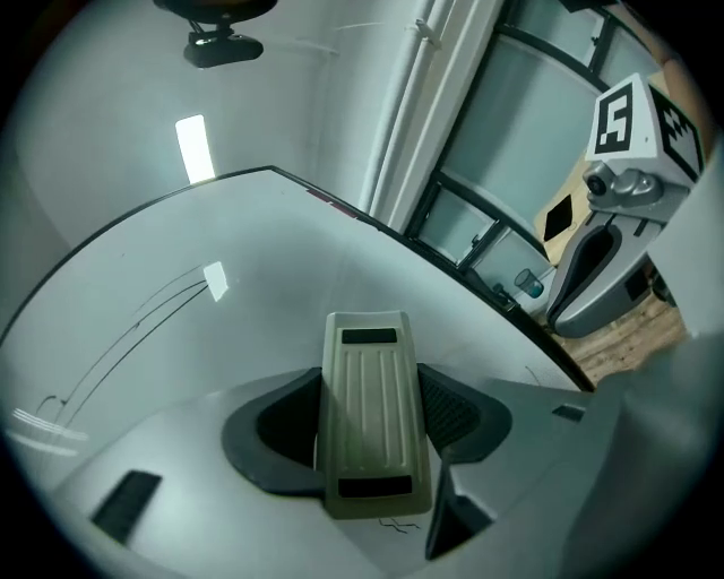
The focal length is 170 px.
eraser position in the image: column 372, row 413
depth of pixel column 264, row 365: 4 inches.
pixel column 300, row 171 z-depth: 79 inches.
